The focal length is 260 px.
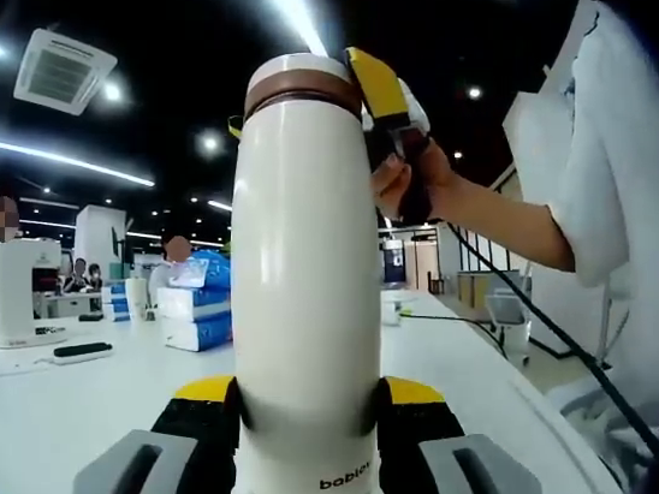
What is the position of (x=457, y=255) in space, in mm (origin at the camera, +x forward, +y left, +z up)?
(5618, -3101, -171)

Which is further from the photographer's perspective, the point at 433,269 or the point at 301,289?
the point at 433,269

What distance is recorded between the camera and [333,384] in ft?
0.250

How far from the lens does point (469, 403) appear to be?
0.172 meters

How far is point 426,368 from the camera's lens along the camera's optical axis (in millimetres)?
276

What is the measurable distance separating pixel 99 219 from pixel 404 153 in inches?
260.34

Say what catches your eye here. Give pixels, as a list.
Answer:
- long white table [81, 402]
- black remote [82, 350]
- white appliance [22, 289]
- tall white water cup [307, 311]

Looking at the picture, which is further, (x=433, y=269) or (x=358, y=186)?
(x=433, y=269)

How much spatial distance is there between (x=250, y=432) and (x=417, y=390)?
0.068 metres

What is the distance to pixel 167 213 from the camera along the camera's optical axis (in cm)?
523.1

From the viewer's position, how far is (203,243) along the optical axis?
5345mm

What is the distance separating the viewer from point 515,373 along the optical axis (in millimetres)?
202

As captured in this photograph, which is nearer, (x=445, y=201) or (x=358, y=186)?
(x=358, y=186)

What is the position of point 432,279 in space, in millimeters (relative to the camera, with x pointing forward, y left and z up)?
(5696, -2455, -748)

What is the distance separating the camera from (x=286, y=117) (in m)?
0.090

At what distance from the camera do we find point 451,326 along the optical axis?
0.473m

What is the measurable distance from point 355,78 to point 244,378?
144 millimetres

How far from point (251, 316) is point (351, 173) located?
2.45 inches
